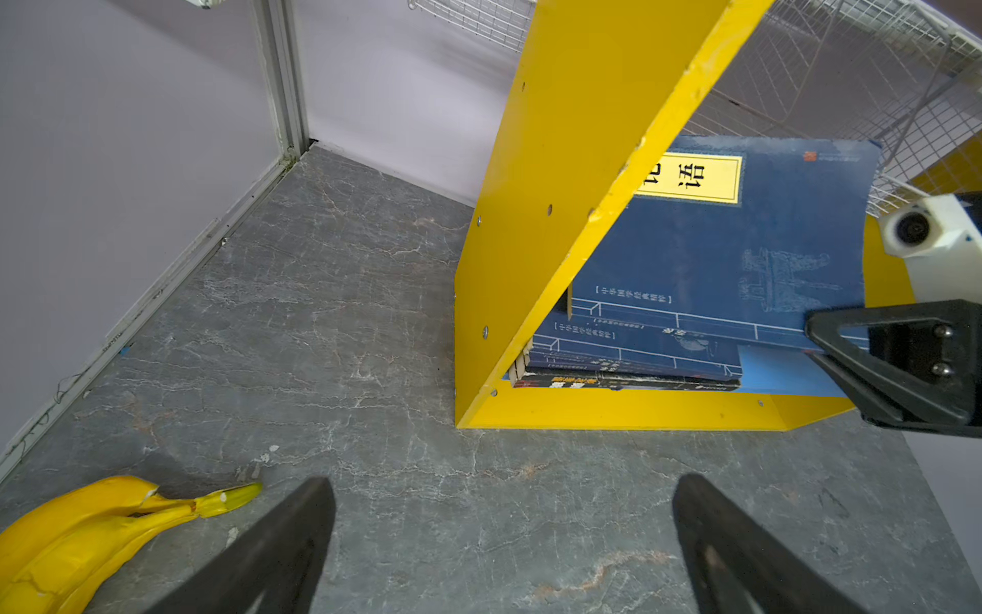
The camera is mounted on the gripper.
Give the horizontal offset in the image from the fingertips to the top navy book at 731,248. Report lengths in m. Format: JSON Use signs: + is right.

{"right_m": 0.155}

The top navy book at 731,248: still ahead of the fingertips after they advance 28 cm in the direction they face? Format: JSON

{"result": false}

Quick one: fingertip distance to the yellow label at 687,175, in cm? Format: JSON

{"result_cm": 22.8}

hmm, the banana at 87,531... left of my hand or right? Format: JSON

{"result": "left"}

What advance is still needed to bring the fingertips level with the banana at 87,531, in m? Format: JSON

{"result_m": 0.081}

